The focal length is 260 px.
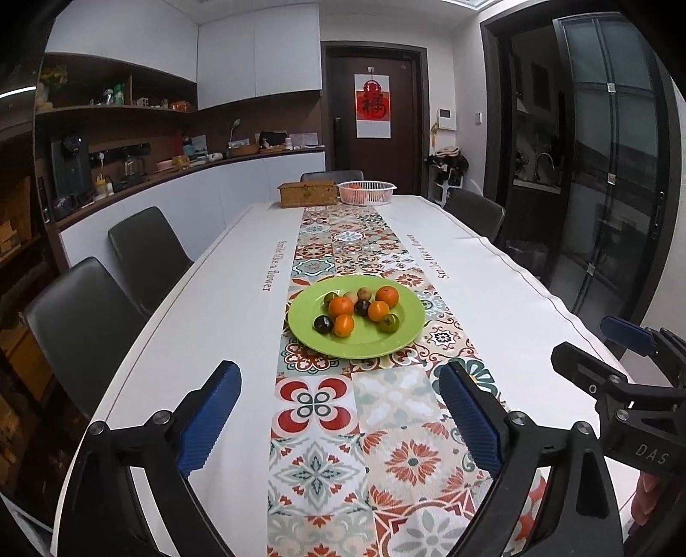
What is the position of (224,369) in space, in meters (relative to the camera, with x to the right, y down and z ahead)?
(-0.049, 0.033, 0.101)

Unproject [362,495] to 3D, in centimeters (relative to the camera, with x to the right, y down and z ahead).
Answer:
(2.2, 19.7, 19.8)

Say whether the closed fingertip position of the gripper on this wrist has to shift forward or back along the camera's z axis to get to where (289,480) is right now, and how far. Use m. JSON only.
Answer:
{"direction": "forward", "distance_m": 0.082}

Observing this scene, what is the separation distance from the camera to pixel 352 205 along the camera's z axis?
111.7 centimetres

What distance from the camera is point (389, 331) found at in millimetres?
388

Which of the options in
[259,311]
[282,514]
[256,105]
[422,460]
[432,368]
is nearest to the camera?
[282,514]

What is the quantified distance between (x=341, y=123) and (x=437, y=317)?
7.778ft

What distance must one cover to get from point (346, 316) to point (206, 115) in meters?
2.462

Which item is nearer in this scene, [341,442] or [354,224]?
[341,442]

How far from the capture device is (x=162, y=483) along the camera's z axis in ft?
0.136

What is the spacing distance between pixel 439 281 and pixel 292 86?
6.357ft

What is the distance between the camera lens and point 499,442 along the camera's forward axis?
60 mm

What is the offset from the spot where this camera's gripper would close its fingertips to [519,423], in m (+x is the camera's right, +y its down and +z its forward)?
(0.058, 0.008, -0.068)

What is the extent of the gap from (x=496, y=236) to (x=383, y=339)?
0.615 metres

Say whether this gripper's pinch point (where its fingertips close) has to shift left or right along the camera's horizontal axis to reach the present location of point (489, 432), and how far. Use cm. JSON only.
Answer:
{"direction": "right", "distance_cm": 4.8}

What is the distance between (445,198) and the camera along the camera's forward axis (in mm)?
2136

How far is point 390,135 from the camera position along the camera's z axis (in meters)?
2.218

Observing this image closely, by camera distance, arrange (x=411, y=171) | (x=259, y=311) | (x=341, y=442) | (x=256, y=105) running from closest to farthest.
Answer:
1. (x=341, y=442)
2. (x=259, y=311)
3. (x=256, y=105)
4. (x=411, y=171)

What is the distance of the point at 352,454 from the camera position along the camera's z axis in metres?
0.239

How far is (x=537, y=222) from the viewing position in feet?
6.301

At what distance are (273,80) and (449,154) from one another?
1.599 m

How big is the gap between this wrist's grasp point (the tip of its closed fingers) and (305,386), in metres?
0.215

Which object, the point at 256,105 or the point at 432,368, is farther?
the point at 256,105

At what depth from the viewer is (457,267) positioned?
591 mm

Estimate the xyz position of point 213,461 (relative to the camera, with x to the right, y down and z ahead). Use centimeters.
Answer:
(-14.0, 18.9, 22.3)

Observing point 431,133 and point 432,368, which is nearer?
point 432,368

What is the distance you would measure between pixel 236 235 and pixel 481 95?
6.990 feet
